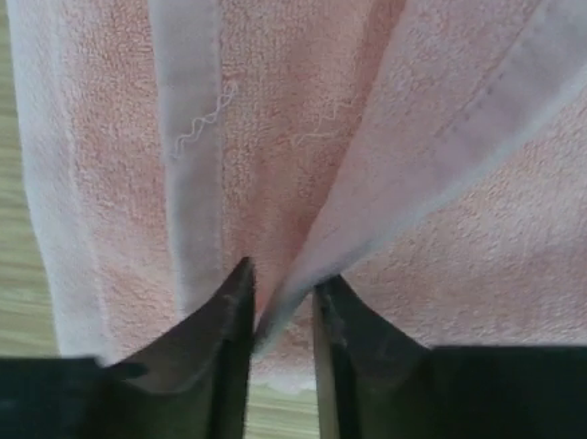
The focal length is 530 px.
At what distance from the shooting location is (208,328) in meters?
0.095

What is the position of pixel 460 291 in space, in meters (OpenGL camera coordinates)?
(0.051, -0.022, -0.160)

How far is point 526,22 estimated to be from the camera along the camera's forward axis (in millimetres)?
126

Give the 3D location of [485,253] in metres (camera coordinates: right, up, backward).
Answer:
(0.056, -0.010, -0.153)

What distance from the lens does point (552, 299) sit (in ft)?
0.505

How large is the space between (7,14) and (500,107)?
0.489 feet

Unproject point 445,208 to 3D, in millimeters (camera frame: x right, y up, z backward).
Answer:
(44, 3, -151)

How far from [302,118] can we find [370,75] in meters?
0.023

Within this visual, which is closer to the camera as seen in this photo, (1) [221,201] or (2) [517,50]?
(2) [517,50]

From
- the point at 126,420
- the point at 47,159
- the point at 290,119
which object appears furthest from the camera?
the point at 47,159

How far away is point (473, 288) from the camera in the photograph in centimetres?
15.8

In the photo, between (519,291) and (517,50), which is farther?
(519,291)

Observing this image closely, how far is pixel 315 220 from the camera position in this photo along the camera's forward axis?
0.538 feet

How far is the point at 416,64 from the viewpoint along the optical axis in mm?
138

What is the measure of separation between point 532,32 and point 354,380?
4.04 inches

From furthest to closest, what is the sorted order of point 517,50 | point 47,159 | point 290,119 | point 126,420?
1. point 47,159
2. point 290,119
3. point 517,50
4. point 126,420

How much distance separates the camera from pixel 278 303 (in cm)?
17.0

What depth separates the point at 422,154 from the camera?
0.473ft

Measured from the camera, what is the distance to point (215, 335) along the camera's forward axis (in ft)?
0.302

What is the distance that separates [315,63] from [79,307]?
12.4cm

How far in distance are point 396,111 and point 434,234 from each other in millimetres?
38

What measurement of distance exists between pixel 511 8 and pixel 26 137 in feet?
0.500

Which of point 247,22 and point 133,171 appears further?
point 133,171
